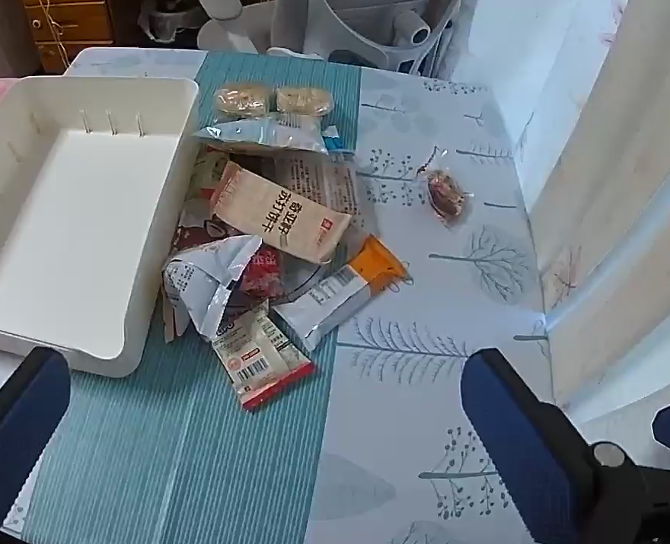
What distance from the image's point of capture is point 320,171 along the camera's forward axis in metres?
0.473

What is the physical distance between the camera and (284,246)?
1.385ft

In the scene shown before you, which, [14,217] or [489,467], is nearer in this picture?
[489,467]

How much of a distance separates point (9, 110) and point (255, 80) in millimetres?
335

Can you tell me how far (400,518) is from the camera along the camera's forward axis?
358 mm

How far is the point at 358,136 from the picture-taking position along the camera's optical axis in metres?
0.571

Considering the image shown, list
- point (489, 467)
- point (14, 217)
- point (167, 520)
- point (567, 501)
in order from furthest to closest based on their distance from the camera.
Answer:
point (14, 217) > point (489, 467) > point (167, 520) > point (567, 501)

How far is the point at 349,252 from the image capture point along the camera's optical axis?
0.483m

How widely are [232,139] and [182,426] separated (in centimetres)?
26.9

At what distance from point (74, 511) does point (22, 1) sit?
1580mm

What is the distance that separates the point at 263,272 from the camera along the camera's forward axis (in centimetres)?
42.1

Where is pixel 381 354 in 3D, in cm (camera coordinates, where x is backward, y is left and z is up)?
(-43.1, -4.4, -7.7)

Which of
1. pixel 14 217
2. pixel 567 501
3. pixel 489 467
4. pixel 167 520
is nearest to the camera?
pixel 567 501

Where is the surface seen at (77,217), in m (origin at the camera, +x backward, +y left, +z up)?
(-0.453, 0.279, 0.055)

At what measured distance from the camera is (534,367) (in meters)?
0.445

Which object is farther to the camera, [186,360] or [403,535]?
[186,360]

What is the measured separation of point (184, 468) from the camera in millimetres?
352

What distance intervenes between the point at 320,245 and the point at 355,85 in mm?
312

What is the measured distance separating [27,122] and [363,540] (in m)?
0.594

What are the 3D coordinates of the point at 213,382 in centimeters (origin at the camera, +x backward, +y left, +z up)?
(-39.4, 10.3, -9.8)

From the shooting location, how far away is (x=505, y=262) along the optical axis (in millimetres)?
504

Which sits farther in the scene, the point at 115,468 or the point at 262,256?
the point at 262,256

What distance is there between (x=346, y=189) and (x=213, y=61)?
0.324m
